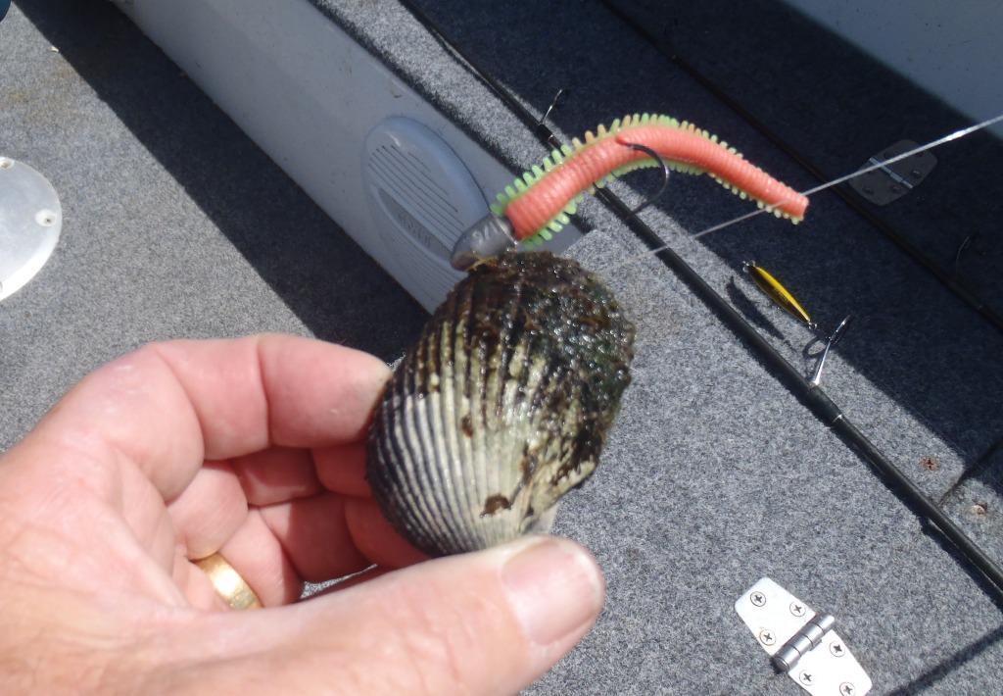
The yellow metal jig lure near (779, 293) is roughly 0.9 cm across.
Measured across, the metal hinge near (801, 641) comes to 3.1 cm.
The distance from the camera to the yellow metal jig lure near (779, 293) is 57.0 cm.
The camera is separated from the metal hinge near (801, 641) by 49.2 cm.
The estimated length of the metal hinge near (801, 641) is 6.6 cm.
The range from the camera to the gray plastic vent cover near (418, 203) is 67.4 cm.
From one end to the other, the yellow metal jig lure near (779, 293) is roughly 4.7 cm.
